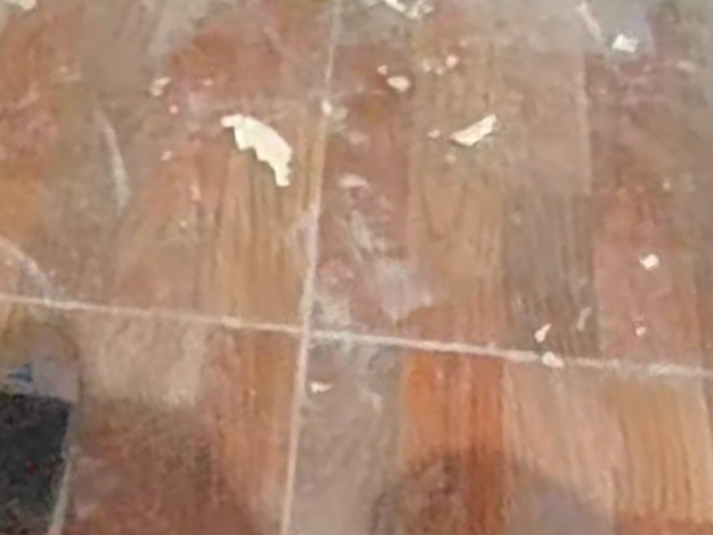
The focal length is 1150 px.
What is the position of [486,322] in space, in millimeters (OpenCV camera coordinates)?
(75, 32, 679)

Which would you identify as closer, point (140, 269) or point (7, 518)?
point (7, 518)

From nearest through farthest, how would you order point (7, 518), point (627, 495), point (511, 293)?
point (7, 518), point (627, 495), point (511, 293)

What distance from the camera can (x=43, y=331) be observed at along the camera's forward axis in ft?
2.105

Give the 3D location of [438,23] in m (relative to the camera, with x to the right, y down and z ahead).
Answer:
(0.056, -0.169, 0.805)

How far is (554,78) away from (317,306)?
0.806 ft

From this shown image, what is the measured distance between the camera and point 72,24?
0.771 m

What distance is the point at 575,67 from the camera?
2.610ft

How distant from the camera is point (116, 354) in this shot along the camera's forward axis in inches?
25.16

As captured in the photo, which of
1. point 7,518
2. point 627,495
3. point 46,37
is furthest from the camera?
point 46,37

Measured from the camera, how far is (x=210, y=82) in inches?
29.98

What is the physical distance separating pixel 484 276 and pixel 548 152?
0.108m

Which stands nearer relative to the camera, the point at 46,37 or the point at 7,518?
the point at 7,518

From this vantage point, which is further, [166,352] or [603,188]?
[603,188]

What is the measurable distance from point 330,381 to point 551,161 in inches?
8.56

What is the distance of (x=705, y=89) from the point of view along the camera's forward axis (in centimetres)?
79.0

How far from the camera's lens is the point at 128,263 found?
67.6cm

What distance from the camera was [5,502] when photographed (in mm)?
573

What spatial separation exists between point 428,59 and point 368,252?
0.530ft

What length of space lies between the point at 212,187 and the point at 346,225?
87 millimetres

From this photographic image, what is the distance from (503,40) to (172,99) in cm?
23.0

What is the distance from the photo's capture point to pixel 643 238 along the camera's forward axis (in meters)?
0.720

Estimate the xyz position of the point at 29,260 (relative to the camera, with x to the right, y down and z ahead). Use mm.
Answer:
(-193, -4, 671)
